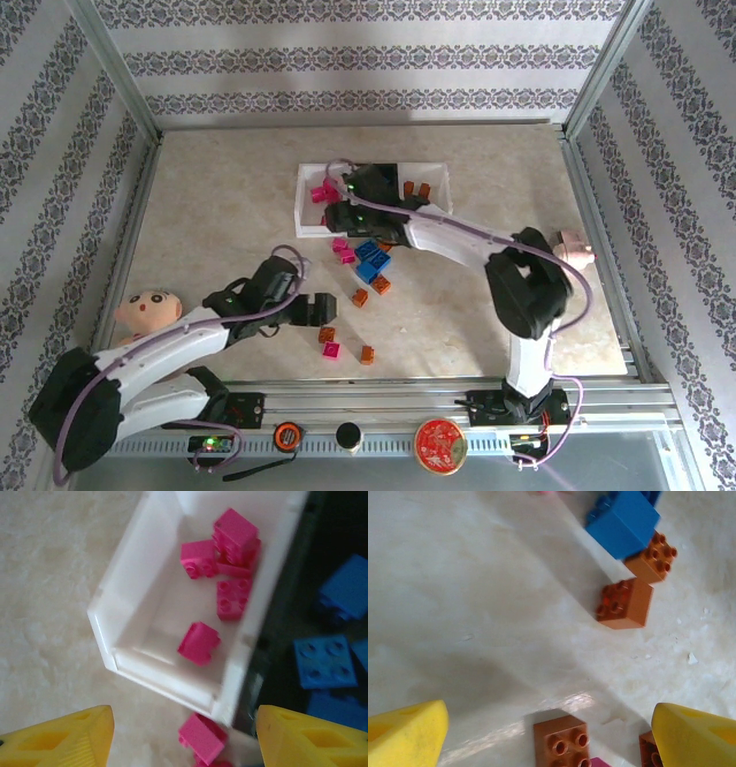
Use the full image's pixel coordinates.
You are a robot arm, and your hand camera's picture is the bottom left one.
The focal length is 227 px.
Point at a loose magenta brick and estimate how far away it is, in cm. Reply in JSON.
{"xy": [201, 735], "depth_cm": 16.7}
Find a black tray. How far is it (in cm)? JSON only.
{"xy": [336, 525], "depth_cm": 16.6}
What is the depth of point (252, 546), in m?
0.18
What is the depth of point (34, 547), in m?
0.33
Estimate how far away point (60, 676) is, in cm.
25.9
